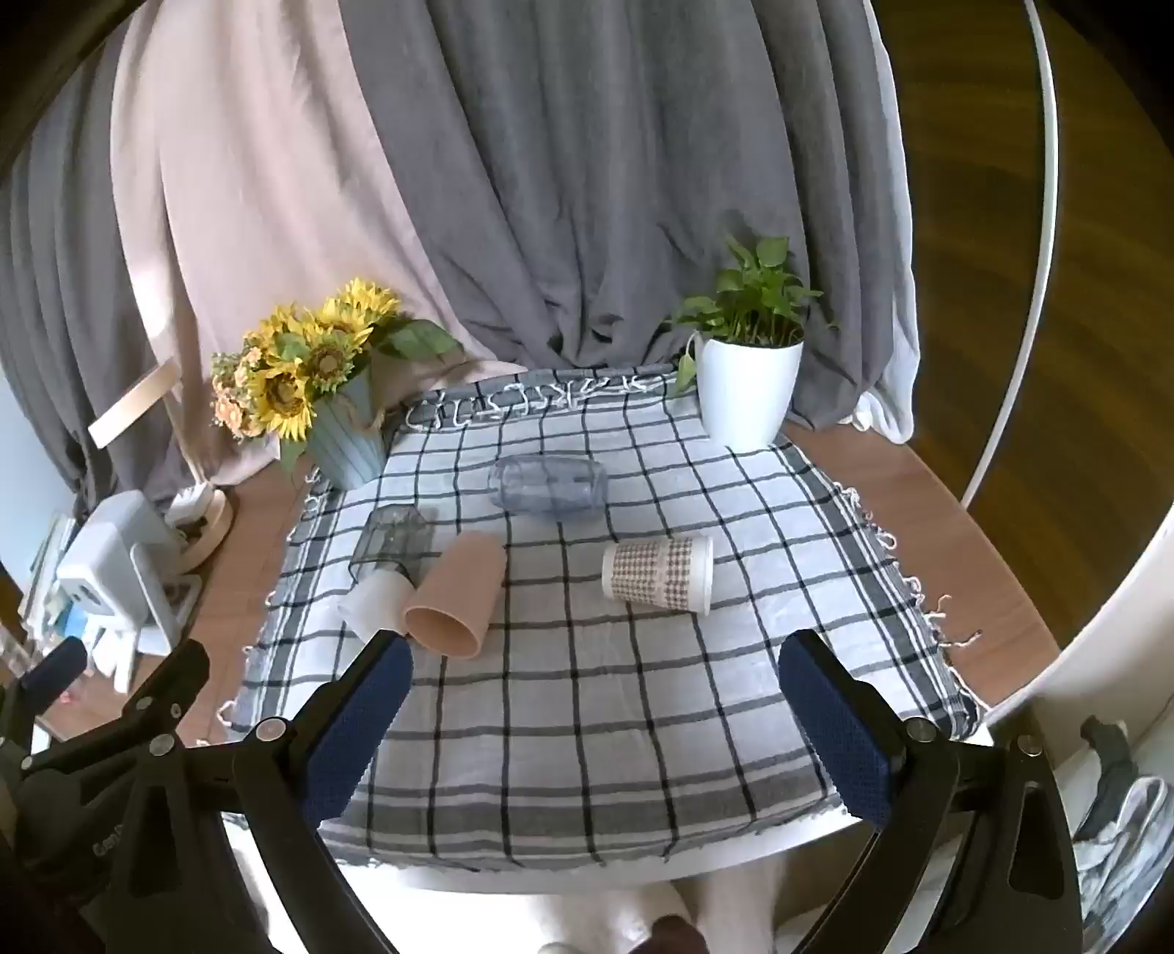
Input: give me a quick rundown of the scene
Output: A table with a black and white checked cloth has several cups and clear containers on it, most lying on their sides. A vase of sunflowers stands at the back left and a leafy plant in a white pot at the back right. Grey and pink curtains hang behind the table.
Input: In the real world, how long is the houndstooth paper cup located at (658, 573) (inches)? Answer in a sentence.
Output: It's 3.8 inches long.
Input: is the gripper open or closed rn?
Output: Open, jaws wide apart
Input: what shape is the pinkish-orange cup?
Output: Tapered cylinder, open at one end
